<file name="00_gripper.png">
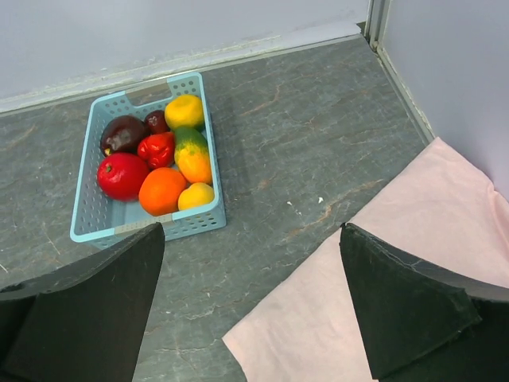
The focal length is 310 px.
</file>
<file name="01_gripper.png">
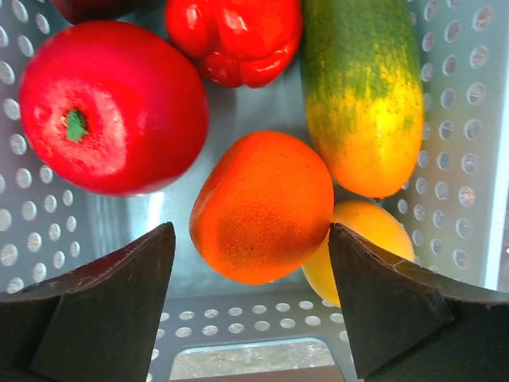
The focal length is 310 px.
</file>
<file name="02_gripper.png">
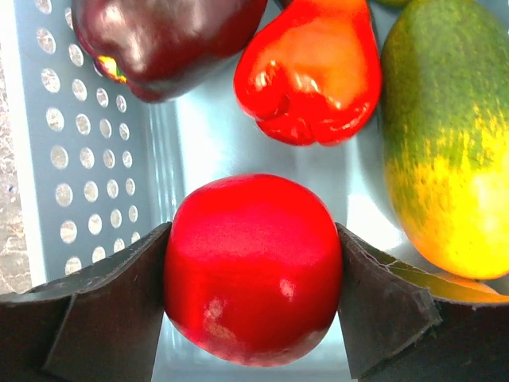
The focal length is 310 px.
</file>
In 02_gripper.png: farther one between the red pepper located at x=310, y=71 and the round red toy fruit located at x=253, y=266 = red pepper
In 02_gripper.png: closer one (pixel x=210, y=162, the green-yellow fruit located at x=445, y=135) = green-yellow fruit located at x=445, y=135
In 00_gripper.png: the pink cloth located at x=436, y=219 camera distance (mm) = 405
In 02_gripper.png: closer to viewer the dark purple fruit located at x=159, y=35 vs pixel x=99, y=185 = dark purple fruit located at x=159, y=35
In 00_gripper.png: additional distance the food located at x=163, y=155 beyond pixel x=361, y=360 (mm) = 181
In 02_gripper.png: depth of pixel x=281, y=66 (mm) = 123
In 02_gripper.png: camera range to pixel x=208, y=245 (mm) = 104
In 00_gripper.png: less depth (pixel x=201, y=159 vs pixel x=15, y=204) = pixel x=201, y=159
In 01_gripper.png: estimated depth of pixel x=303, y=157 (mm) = 137
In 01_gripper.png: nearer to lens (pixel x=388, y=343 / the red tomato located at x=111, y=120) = pixel x=388, y=343
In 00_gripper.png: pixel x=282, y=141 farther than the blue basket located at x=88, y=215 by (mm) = 94
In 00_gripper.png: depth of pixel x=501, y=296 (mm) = 65
